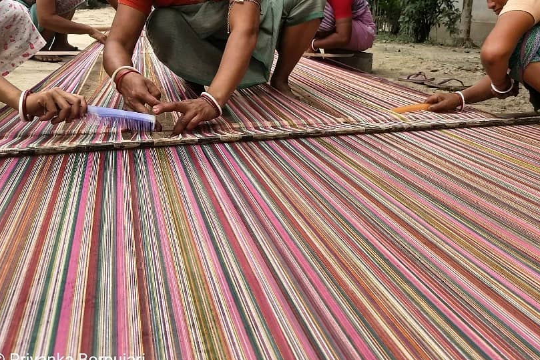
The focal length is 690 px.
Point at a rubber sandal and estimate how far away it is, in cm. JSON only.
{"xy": [446, 84], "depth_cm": 287.5}
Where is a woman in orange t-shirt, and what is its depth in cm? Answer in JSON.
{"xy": [203, 7], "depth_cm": 182.0}
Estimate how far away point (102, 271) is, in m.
0.995
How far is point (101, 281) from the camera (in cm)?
97.8
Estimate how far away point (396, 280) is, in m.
1.001
